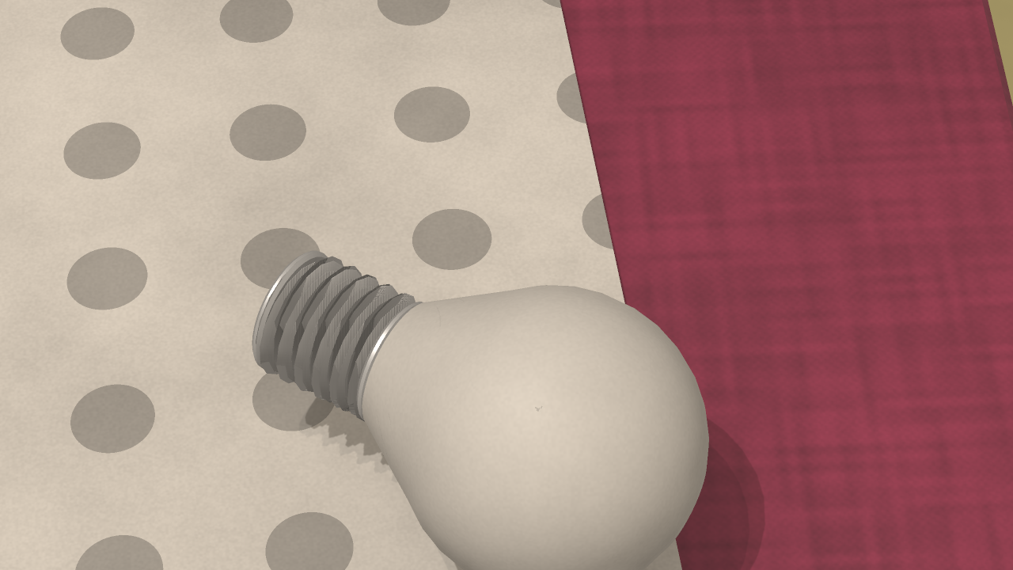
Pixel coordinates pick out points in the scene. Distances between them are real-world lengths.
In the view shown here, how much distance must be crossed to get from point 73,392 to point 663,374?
0.428ft

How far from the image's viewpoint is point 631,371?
41.2 cm

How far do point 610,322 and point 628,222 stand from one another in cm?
9.0

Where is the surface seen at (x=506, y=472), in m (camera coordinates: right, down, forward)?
(0.000, 0.032, 0.407)

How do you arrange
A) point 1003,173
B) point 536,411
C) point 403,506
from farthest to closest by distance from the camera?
1. point 1003,173
2. point 403,506
3. point 536,411

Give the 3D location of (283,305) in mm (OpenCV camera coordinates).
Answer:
(-42, 4, 443)

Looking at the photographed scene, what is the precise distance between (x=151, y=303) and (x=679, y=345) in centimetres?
11.0

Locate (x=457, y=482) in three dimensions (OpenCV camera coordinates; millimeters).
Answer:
(-9, 34, 412)

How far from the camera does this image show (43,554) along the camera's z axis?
0.454 m

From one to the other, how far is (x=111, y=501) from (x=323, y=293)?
0.204 feet

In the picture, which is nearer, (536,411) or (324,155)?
(536,411)

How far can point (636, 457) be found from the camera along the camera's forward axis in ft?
1.342

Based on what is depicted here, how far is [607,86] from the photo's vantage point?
0.532 metres

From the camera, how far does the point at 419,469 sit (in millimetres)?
419

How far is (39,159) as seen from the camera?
518 mm

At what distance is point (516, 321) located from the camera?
1.369 ft

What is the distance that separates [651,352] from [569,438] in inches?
0.95

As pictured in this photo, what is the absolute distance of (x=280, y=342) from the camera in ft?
1.449

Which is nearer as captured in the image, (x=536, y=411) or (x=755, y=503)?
(x=536, y=411)

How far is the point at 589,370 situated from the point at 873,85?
5.95 inches

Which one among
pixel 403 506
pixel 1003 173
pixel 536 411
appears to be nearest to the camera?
pixel 536 411

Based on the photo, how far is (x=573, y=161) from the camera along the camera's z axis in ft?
1.690

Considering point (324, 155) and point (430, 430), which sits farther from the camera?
point (324, 155)
